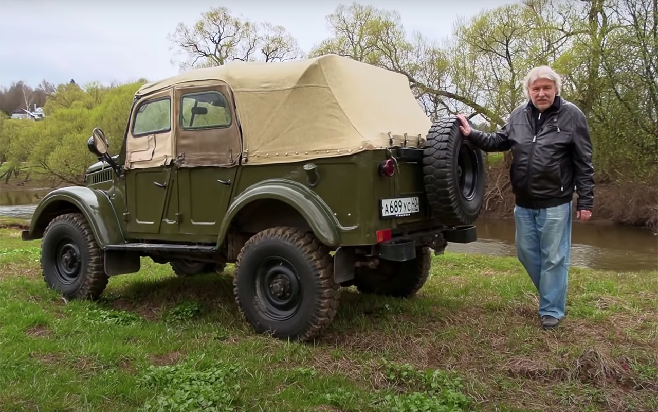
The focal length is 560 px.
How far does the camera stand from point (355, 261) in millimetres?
4414

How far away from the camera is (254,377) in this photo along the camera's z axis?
3594 mm

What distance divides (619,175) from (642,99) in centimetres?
272

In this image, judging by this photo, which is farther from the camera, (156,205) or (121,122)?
(121,122)

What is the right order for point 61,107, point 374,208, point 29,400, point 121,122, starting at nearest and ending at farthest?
point 29,400, point 374,208, point 121,122, point 61,107

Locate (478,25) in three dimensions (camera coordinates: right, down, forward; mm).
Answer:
(6312, -7615, 23719)

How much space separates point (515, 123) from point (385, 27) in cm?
2298

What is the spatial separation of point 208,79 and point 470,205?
8.25 ft

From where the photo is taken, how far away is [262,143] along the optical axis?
184 inches

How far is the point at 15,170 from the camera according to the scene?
4369 centimetres

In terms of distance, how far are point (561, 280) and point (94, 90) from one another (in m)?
43.3

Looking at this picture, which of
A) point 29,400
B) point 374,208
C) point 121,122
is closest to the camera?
point 29,400

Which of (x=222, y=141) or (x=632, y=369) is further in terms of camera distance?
(x=222, y=141)

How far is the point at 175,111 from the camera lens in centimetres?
516

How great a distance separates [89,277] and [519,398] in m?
4.24

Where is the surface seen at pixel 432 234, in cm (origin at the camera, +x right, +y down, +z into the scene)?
(90, 24, 489)

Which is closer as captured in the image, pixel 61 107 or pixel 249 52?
pixel 249 52

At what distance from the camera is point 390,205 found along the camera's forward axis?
4258 millimetres

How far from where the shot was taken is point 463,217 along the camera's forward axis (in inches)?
180

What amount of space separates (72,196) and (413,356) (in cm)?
386

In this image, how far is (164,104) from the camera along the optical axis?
17.3ft

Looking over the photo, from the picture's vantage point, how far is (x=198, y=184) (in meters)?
5.03

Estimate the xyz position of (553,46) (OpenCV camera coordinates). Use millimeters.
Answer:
(8691, -6149, 21688)
